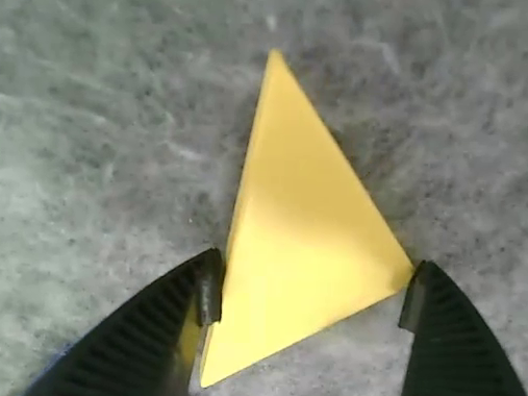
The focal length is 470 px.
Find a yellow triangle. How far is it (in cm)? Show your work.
Pixel: (315, 254)
Edges: (234, 217), (406, 254)
Apparent size = √((406 - 234)² + (254 - 217)²) = 176 px
True size ≈ 4.3 cm
Depth = focal length · true size / apparent size = 470 · 4.3 / 176 = 11.5 cm
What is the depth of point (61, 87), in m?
0.10
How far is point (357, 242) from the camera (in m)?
0.11
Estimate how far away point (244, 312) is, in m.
0.12
